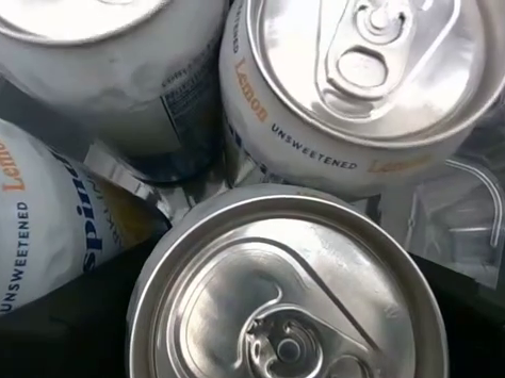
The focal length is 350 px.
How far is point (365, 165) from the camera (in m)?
0.076
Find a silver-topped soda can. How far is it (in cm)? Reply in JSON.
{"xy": [282, 296], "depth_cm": 6.1}
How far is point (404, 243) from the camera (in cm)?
17.9
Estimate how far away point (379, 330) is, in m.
0.062
